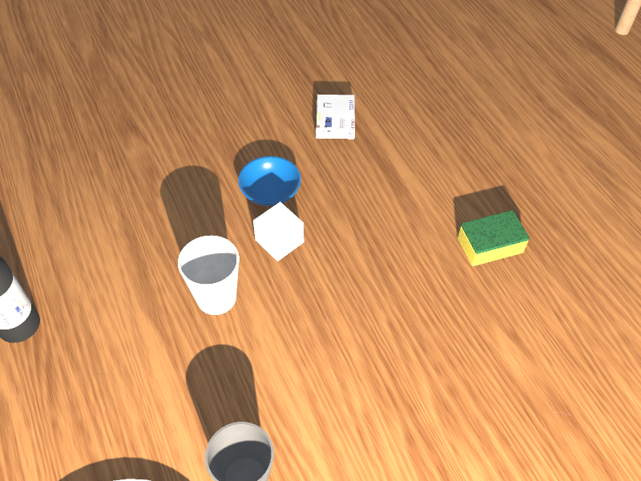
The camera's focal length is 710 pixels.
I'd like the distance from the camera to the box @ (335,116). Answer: 123.9 centimeters
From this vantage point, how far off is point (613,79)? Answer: 133.9 centimeters
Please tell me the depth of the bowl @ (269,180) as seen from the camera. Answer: 118.0 centimeters
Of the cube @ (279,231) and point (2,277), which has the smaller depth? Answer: point (2,277)
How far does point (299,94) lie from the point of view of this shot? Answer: 130.6 centimeters
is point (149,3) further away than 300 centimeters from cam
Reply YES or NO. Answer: NO
